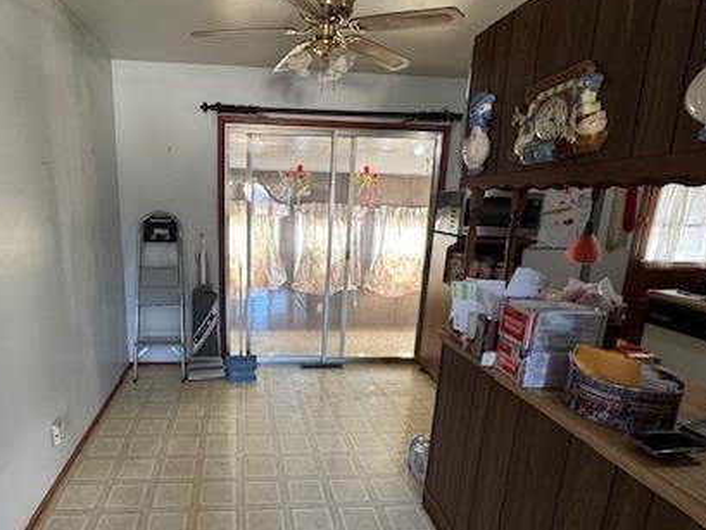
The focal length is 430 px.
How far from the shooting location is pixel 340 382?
3.61 metres

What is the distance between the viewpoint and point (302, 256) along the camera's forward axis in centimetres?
387

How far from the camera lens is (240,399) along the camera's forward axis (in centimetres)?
307

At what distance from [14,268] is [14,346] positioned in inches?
12.4

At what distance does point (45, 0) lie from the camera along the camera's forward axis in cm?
196

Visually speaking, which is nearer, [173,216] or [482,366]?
[482,366]

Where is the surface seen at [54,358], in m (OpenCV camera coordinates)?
(-1.48, 0.46, 1.88)

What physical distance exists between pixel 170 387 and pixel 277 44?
2.56m

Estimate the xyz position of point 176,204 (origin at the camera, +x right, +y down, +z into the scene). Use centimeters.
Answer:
(-146, -48, 340)

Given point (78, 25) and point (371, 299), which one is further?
point (371, 299)

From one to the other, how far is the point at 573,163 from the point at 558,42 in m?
0.40

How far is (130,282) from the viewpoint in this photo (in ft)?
10.9

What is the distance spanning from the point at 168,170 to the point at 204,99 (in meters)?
0.61

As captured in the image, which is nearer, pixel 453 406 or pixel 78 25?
pixel 453 406

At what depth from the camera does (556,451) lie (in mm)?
1366

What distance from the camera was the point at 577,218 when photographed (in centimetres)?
262

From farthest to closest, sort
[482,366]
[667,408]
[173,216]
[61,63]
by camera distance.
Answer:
[173,216], [61,63], [482,366], [667,408]

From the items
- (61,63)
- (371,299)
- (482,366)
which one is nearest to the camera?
(482,366)

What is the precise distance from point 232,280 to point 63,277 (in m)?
1.71

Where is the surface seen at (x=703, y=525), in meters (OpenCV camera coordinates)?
(0.67, 0.52, 0.94)

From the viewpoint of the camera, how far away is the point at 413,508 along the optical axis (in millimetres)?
2127

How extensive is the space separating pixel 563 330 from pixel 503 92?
932 mm

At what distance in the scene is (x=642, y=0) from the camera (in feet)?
4.24
